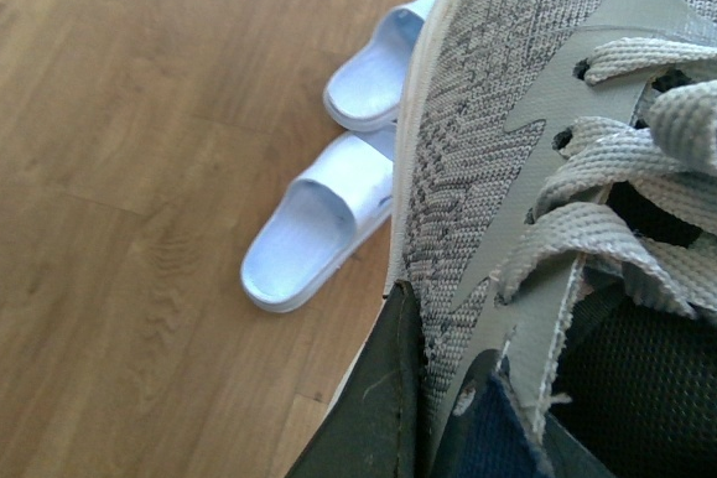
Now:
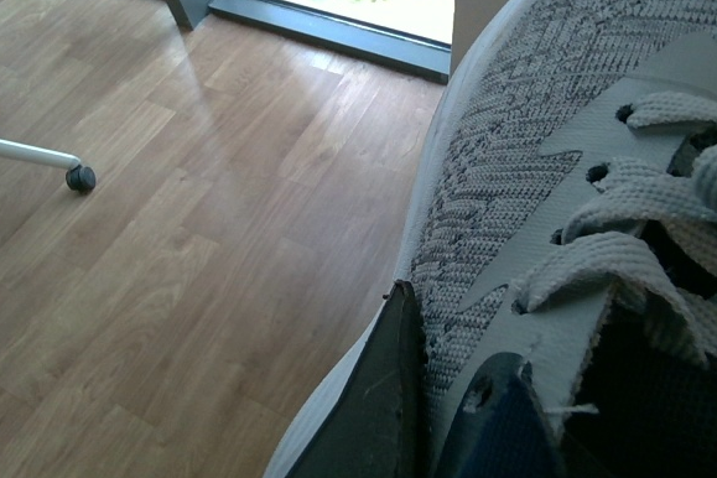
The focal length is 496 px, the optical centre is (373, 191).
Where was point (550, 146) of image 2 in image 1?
moved
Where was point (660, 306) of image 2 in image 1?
on the gripper
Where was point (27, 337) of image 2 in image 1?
out of view
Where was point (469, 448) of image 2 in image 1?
on the gripper
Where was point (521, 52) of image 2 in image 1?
moved
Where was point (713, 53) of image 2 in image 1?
moved
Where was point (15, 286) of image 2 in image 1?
out of view
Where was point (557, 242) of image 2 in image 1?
on the gripper
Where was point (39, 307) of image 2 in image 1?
out of view
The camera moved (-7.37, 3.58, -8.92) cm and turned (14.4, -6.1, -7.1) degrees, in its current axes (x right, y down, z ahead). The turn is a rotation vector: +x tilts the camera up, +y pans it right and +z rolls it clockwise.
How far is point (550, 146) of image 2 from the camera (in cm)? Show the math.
Match in image 1: it moved, so can't triangulate
Depth by eye ≈ 9.7 cm
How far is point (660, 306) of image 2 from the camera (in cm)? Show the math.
Match in image 1: it moves with the camera, so can't triangulate
Depth by eye ≈ 7.1 cm
